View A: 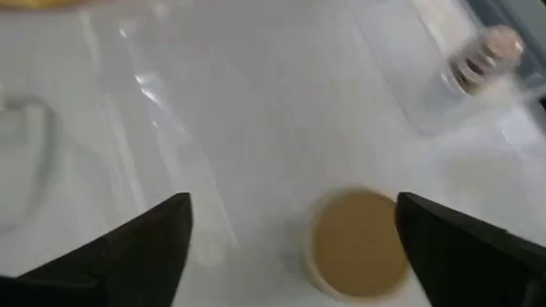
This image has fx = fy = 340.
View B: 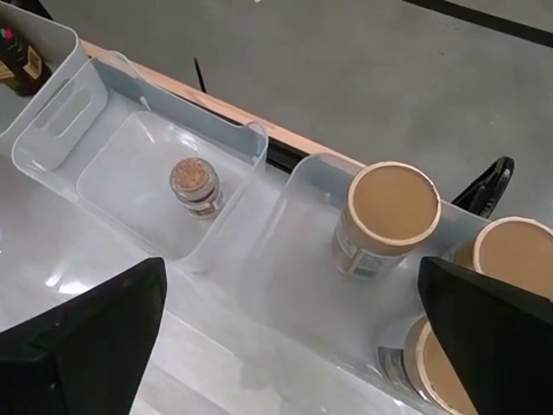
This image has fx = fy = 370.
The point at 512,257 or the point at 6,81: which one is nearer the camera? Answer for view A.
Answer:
The point at 512,257, I think.
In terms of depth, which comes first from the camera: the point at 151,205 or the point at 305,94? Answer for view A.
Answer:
The point at 151,205 is closer.
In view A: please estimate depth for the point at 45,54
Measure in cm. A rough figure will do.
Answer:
Estimated at 31 centimeters.
